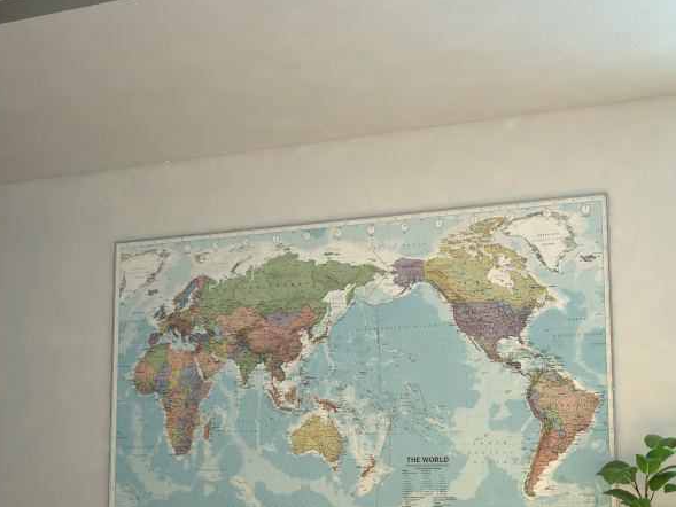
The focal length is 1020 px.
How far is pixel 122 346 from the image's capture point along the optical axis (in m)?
6.79

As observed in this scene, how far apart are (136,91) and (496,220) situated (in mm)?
2224

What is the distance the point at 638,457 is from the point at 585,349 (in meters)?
0.86

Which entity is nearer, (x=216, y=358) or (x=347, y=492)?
(x=347, y=492)

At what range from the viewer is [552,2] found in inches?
193

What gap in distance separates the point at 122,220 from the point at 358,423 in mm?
2235

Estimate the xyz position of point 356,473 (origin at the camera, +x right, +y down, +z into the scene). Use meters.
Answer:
(0.11, 1.33, 6.08)

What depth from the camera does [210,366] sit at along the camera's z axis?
6544 mm

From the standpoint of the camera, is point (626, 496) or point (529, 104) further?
point (529, 104)

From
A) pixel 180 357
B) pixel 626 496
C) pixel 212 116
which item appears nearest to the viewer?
pixel 626 496

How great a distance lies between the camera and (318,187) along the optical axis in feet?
21.6

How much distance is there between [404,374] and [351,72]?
1793 millimetres

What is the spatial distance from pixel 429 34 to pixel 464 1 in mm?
356

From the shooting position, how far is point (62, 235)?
7159 millimetres

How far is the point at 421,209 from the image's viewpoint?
6.35 metres

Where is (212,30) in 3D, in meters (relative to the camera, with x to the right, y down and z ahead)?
(-0.62, -1.08, 5.09)

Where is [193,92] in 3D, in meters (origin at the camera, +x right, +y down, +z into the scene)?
(-0.82, -0.90, 5.83)

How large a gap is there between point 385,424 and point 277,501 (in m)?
0.84

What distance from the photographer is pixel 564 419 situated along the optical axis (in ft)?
18.9

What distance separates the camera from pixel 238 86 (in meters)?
5.77

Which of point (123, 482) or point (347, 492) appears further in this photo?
point (123, 482)

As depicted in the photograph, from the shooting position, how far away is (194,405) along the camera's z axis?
257 inches

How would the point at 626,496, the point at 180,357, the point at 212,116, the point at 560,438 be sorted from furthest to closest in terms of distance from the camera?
1. the point at 180,357
2. the point at 212,116
3. the point at 560,438
4. the point at 626,496
